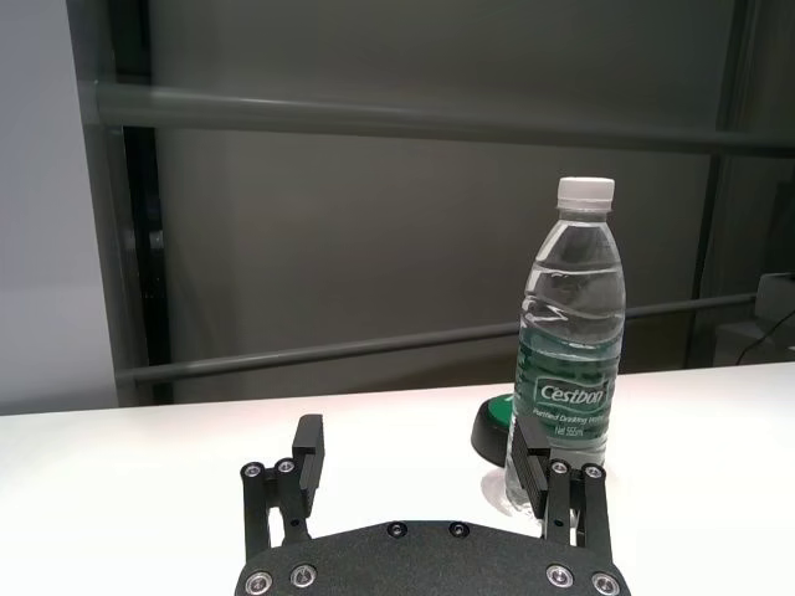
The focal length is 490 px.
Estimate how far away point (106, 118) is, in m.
0.554
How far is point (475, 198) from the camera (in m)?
1.008
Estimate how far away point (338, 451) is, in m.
0.409
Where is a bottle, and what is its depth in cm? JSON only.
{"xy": [573, 304], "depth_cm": 28.8}
